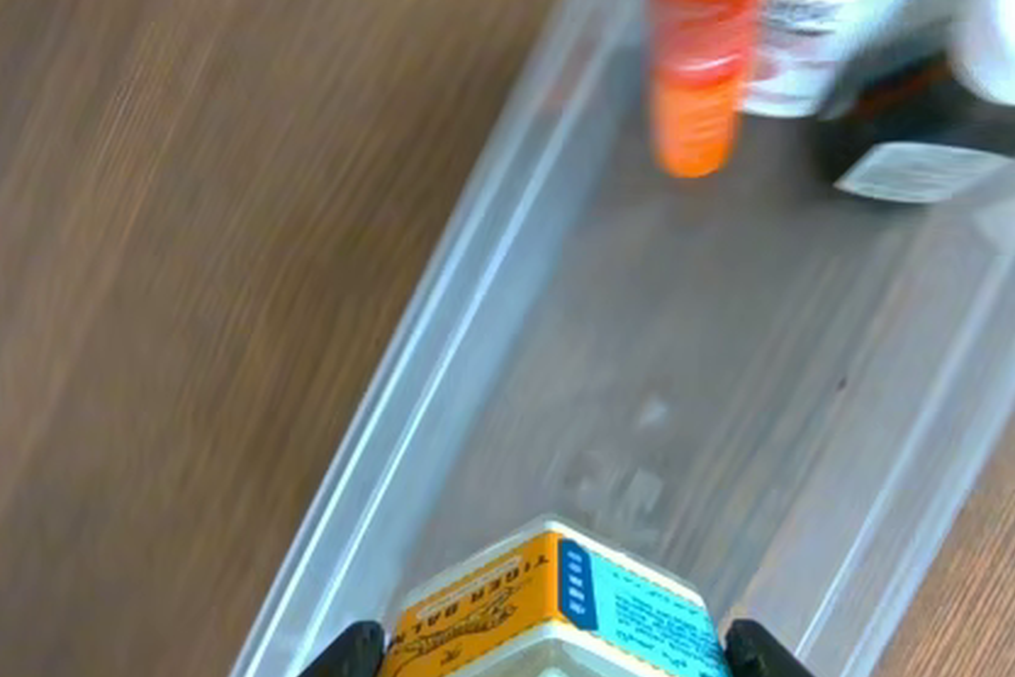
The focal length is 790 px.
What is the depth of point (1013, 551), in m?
0.27
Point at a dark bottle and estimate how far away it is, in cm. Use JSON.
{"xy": [943, 118], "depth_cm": 20.1}
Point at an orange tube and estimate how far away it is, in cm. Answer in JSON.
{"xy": [699, 13], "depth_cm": 16.7}
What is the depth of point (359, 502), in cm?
29.7
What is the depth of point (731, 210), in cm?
28.3
